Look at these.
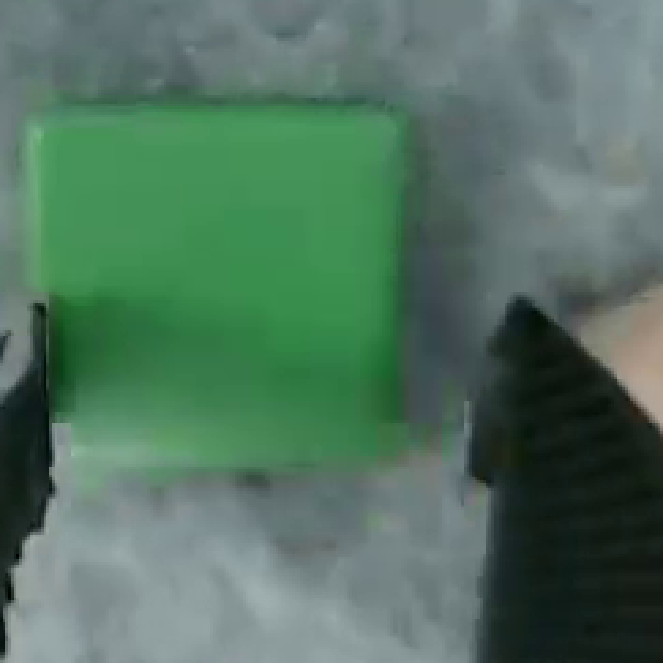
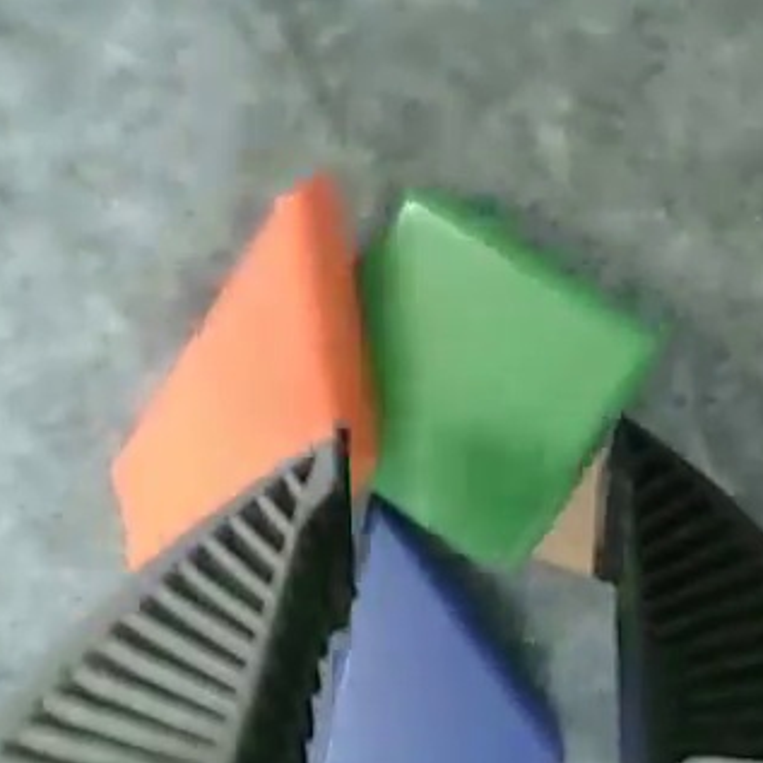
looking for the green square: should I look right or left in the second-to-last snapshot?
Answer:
Left
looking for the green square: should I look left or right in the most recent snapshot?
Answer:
Right
